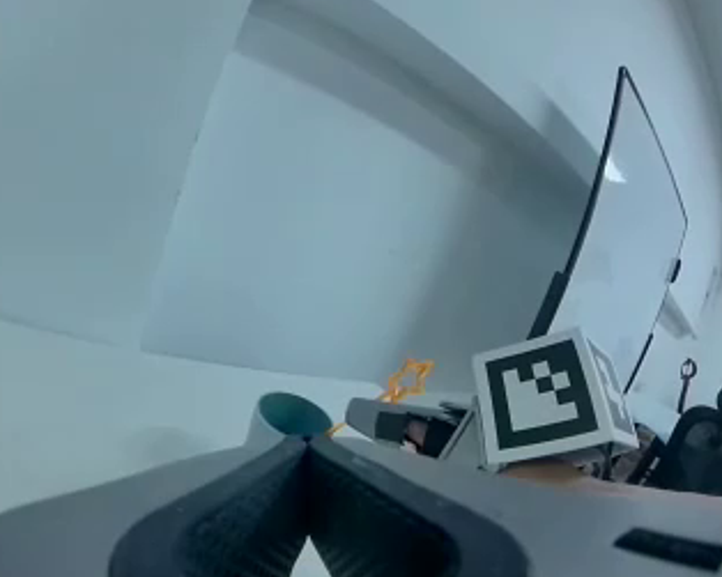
How far is the surface at (113, 175) from where the picture was taken? (Unit: millimetres) -> 392
How far is the surface at (272, 564) from where the picture was taken? (Unit: millimetres) -> 79
How far is the surface at (380, 566) from where the picture was taken? (Unit: millimetres) -> 72
How far is the surface at (525, 325) from where the picture was taken? (Unit: millimetres) -> 1342
How far is the surface at (180, 440) from where the picture was taken? (Unit: millimetres) -> 352
How far is the surface at (125, 433) from where the picture was taken? (Unit: millimetres) -> 315
